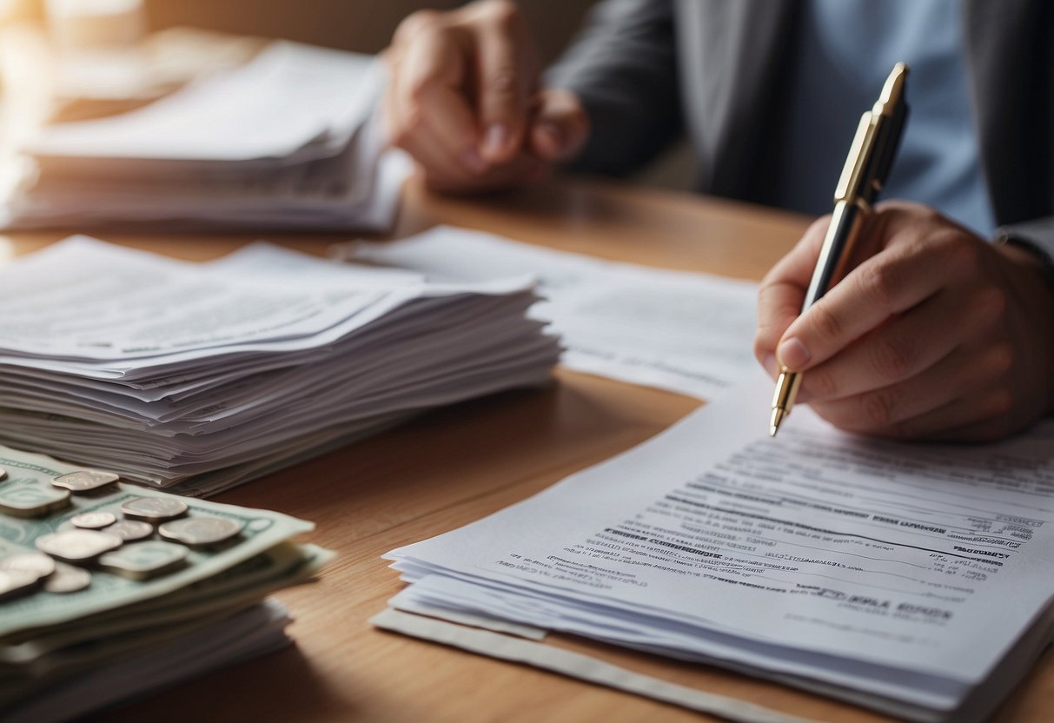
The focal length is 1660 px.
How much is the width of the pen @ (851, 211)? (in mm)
12 millimeters.

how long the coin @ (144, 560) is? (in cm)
2.3 centimeters.

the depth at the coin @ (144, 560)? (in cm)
43.2 centimeters.

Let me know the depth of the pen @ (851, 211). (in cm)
59.1 centimeters.

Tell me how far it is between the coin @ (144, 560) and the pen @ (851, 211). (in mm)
287 millimeters.

